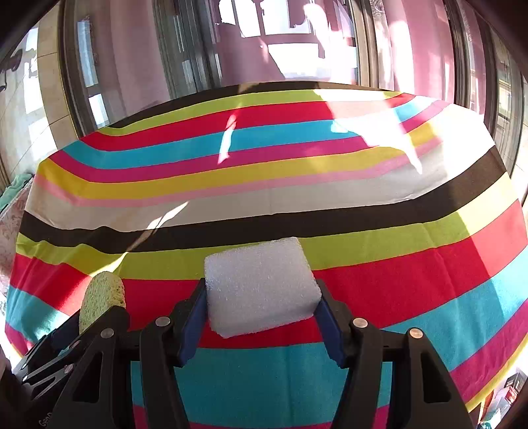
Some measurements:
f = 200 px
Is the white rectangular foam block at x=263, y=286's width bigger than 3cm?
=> yes
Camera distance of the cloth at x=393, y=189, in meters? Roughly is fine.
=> Approximately 0.23m.
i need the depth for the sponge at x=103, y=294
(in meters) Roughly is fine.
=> It's about 0.11m away.
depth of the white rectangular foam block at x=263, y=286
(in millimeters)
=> 103mm.
